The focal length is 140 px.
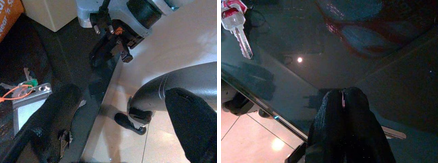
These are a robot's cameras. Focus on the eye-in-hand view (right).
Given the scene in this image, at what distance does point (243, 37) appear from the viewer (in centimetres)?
12.0

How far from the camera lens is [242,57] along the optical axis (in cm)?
13.0

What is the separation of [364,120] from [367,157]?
0.015m

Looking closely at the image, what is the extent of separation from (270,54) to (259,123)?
0.763m

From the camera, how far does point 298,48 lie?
12.1cm

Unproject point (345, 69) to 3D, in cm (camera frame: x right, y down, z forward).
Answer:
(1.5, -1.0, 13.0)

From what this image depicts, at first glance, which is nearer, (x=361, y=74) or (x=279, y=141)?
(x=361, y=74)

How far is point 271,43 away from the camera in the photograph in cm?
12.4

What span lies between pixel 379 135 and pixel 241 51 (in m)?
0.135

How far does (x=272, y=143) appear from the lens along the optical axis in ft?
2.421

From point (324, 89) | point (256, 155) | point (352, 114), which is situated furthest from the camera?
point (256, 155)

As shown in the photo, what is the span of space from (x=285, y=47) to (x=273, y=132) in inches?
29.82

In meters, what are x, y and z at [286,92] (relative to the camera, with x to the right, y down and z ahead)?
(-0.036, 0.010, 0.114)

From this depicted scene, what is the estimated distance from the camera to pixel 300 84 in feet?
0.375

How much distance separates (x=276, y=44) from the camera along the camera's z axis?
12.0 cm

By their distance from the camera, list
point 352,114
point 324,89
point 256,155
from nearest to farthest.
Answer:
point 352,114, point 324,89, point 256,155

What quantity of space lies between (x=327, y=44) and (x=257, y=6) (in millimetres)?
75

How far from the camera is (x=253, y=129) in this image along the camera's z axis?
29.60 inches

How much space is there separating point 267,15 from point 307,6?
0.043m

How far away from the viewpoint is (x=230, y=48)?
0.128 meters

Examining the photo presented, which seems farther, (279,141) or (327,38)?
(279,141)

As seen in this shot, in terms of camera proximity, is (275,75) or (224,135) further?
(224,135)

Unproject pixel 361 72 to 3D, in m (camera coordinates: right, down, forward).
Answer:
(0.029, -0.007, 0.127)
